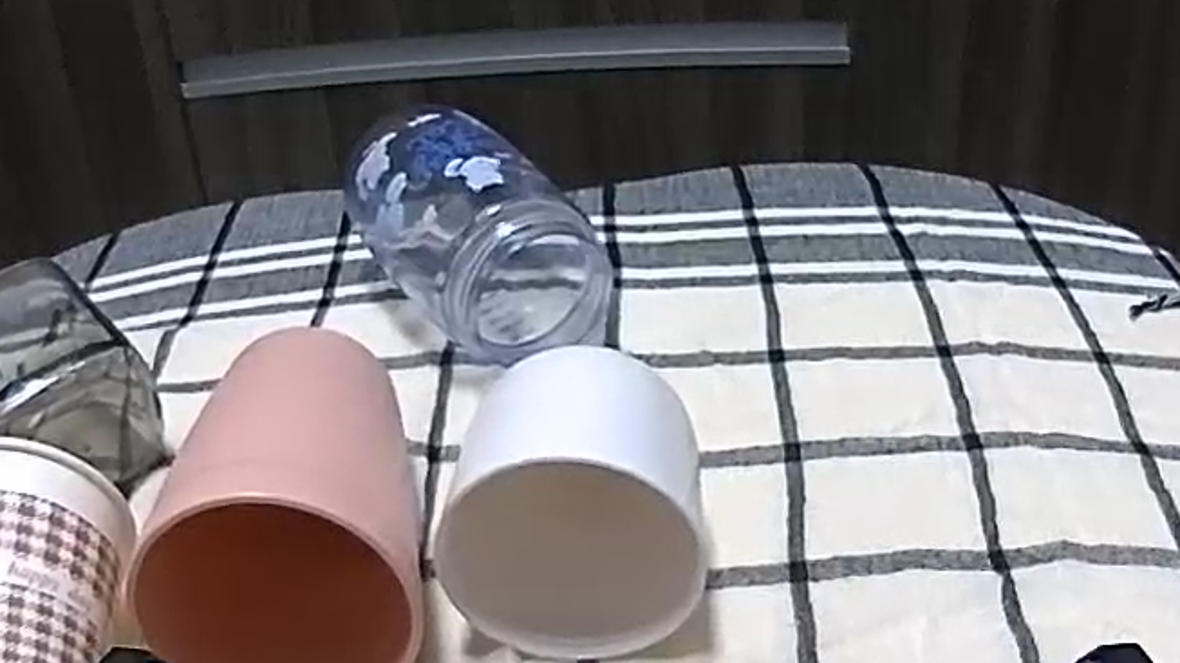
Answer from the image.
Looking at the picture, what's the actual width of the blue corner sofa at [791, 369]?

Not in the image

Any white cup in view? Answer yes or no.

Yes

